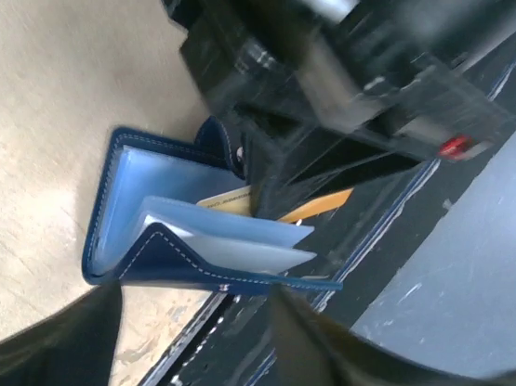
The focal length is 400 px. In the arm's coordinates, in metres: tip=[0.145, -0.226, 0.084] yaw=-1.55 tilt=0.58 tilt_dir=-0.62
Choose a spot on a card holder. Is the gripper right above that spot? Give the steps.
Card holder: pixel (166, 242)
Going straight down, the gripper lands at: (183, 272)
Error right in the picture ≈ -0.005 m
Error up in the picture ≈ 0.012 m
Picture right, in the arm's axes = (cos(yaw), sin(yaw)) = (cos(-1.55), sin(-1.55)) = (0.021, -1.000)
Picture up, in the arm's axes = (-sin(yaw), cos(yaw)) = (1.000, 0.021)
Move = error right × picture right + error up × picture up = -0.005 × (0.021, -1.000) + 0.012 × (1.000, 0.021) = (0.012, 0.005) m
Target = tip + move = (0.145, -0.226) + (0.012, 0.005) = (0.157, -0.221) m
Length of the move = √(0.012² + 0.005²) = 0.013 m
Lined up (within 0.02 m)? 0.013 < 0.02, so yes
